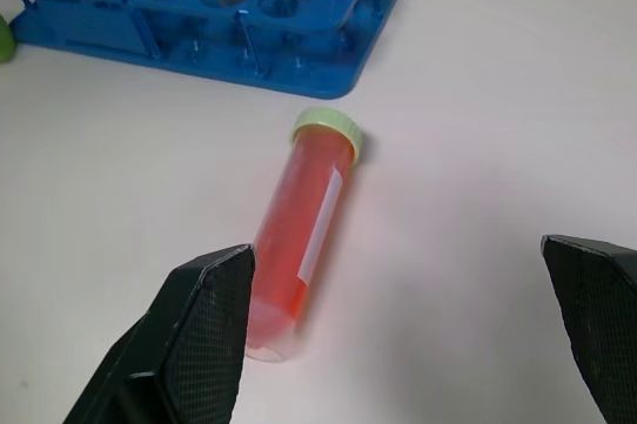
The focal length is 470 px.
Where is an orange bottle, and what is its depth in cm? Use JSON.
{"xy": [326, 138], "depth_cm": 21.6}
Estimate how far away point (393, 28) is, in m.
0.295
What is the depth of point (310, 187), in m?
0.203
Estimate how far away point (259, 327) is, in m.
0.177
